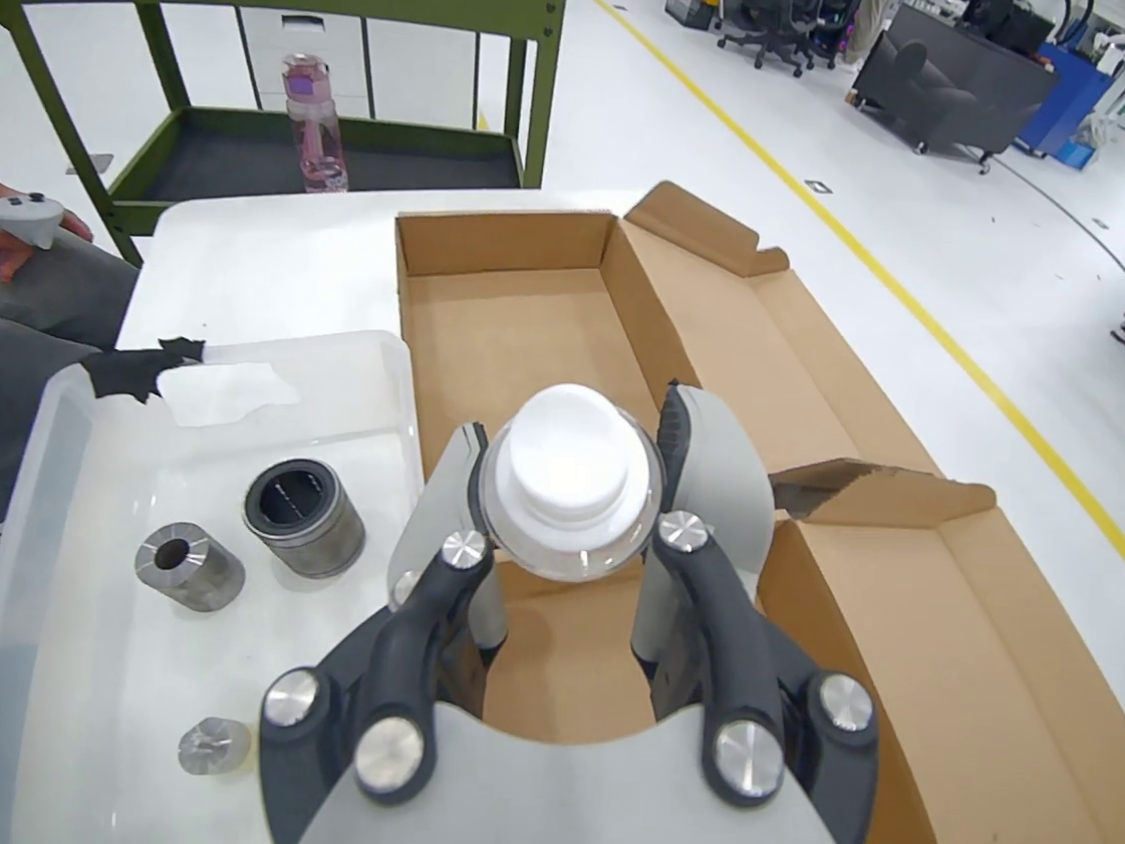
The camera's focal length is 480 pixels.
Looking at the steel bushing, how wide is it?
4.0cm
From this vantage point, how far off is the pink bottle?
74.6cm
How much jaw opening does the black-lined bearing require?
5.0cm
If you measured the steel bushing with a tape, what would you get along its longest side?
6.0cm
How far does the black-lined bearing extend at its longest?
8.0cm
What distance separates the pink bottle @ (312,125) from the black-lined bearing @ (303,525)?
78.4cm
